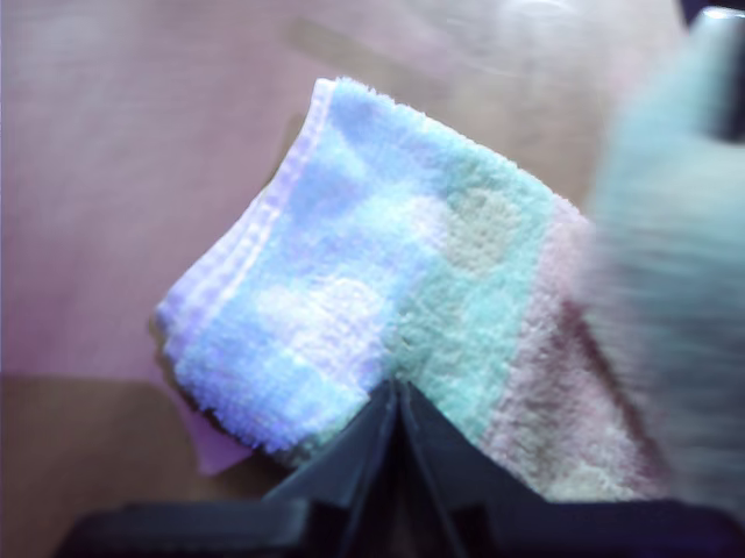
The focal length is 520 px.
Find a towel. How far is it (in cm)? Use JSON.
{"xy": [399, 250], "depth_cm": 14.5}
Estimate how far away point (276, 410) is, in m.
0.116
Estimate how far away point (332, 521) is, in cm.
6.5
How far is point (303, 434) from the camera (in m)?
0.115
